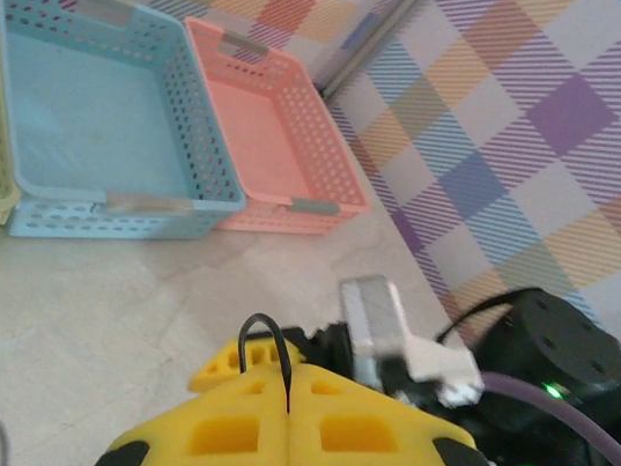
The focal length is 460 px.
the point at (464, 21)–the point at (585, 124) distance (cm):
26.1
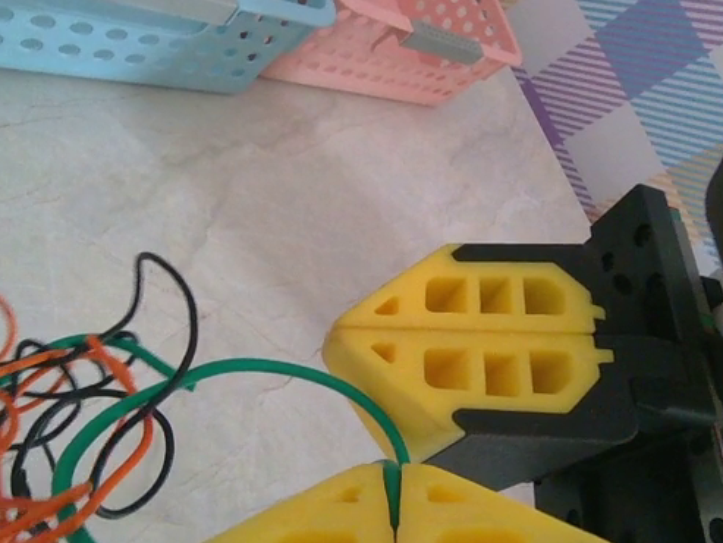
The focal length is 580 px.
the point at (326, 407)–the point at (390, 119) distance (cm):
23.7
